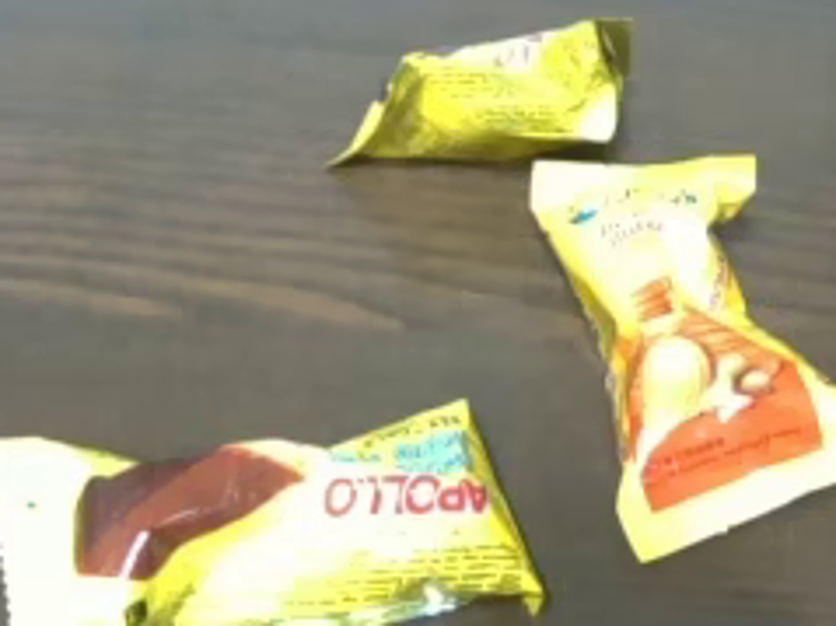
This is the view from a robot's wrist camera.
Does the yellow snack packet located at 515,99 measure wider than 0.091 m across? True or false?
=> False
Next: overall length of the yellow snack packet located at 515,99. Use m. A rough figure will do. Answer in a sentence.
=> Physically, the yellow snack packet located at 515,99 is about 0.09 m in length.
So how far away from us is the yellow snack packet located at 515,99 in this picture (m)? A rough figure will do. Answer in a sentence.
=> From where the picture was taken, the yellow snack packet located at 515,99 is about 0.36 m away.
